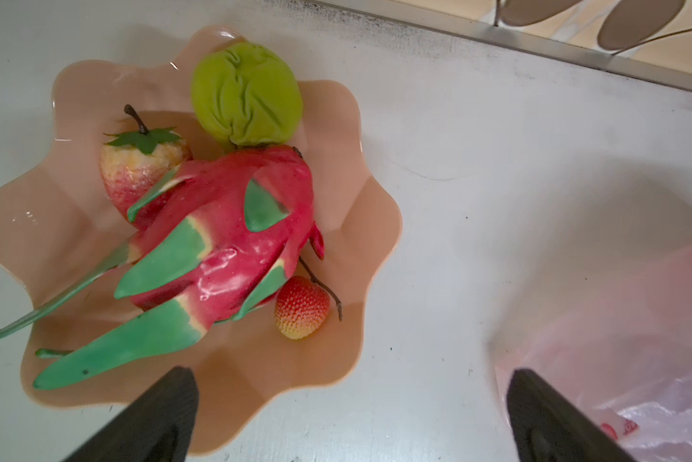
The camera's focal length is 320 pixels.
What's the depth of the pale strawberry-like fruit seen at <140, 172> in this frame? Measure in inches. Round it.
8
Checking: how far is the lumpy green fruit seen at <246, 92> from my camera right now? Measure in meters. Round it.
0.19
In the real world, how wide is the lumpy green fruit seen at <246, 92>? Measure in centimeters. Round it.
7
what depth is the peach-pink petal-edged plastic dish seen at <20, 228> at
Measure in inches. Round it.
8
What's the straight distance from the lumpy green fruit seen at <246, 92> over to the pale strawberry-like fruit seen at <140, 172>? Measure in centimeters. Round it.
8
